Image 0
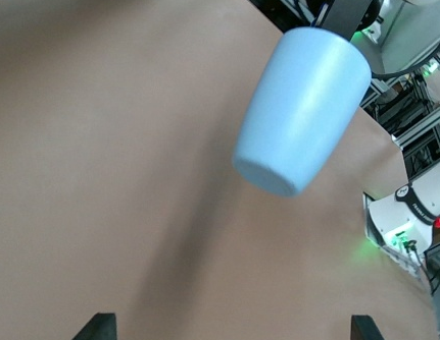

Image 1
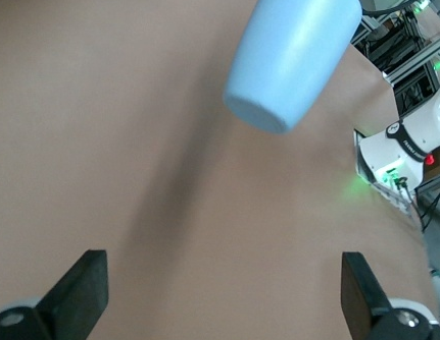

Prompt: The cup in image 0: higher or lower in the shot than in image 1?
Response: lower

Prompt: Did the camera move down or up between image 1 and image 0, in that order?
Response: up

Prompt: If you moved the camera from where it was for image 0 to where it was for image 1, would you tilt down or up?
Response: down

